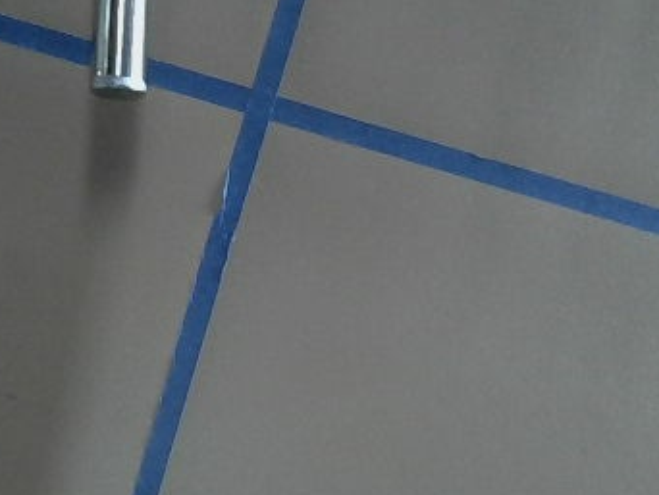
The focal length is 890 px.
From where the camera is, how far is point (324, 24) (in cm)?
35.0

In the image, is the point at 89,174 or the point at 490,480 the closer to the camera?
the point at 89,174

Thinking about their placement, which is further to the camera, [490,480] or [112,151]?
[490,480]

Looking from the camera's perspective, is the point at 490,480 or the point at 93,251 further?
the point at 490,480

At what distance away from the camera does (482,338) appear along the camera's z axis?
363 mm

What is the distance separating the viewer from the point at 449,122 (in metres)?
0.357

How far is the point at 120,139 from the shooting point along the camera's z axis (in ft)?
1.122

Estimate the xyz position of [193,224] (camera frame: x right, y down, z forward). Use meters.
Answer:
(-0.053, -0.009, 0.347)

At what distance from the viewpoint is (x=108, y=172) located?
1.122ft

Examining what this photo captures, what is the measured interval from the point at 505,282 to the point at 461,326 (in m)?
0.025

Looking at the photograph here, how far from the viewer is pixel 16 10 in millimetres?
335

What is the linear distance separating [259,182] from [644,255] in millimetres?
157

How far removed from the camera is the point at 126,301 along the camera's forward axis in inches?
13.58

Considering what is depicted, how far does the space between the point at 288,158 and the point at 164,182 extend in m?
0.049

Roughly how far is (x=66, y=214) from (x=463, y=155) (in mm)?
158

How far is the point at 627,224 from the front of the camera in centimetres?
36.8

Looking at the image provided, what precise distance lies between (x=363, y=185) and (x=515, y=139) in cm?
6.3

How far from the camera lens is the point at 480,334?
1.189 feet

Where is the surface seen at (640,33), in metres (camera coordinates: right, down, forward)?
(0.122, -0.085, 0.365)

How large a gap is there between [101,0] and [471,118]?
0.151 m

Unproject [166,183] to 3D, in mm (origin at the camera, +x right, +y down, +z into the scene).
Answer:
(-64, -25, 345)
